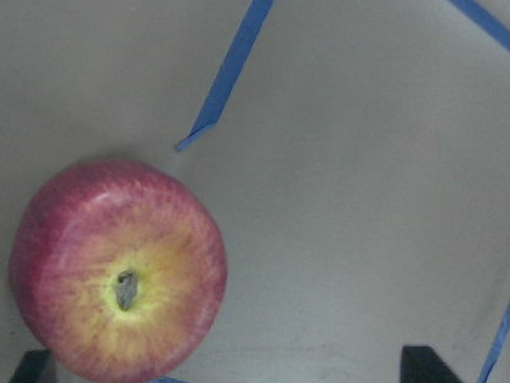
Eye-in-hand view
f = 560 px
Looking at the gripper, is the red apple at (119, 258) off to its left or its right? left
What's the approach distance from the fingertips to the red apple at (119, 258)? The red apple at (119, 258): 5.0 centimeters.
